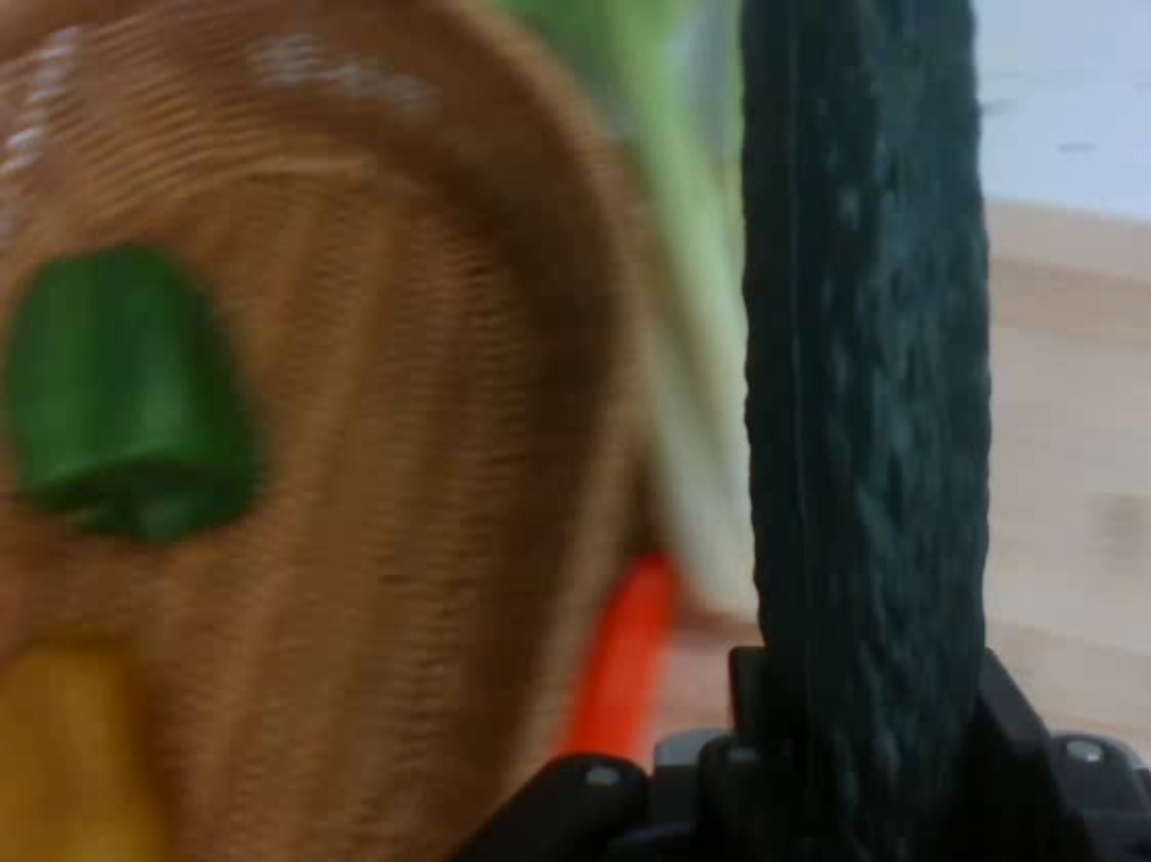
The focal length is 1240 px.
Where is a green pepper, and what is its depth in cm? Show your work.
Position in the image: (130, 425)
Edges: (96, 252), (153, 540)
Size in pixels = √((153 − 96)² + (540 − 252)²) = 294 px
True size ≈ 9.4 cm
Depth = focal length × true size ÷ size in pixels = 1240 × 9.4 ÷ 294 = 39.6 cm
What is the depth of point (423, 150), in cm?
42.0
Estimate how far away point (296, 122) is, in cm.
42.9
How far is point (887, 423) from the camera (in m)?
0.129
